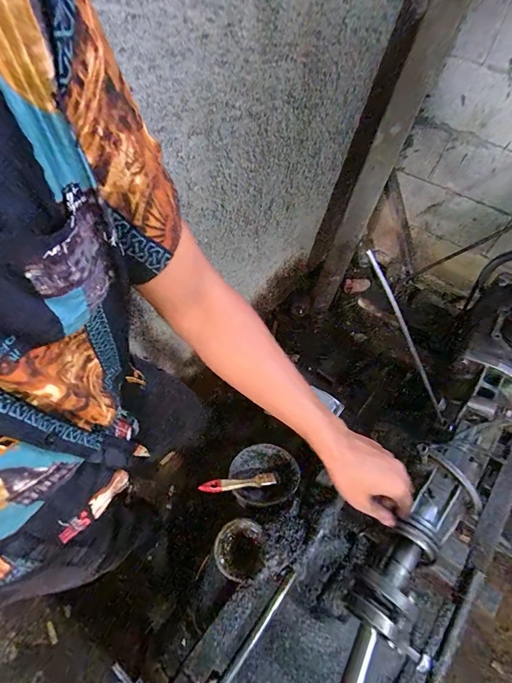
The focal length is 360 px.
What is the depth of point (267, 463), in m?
0.662
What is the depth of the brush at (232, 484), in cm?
64.7
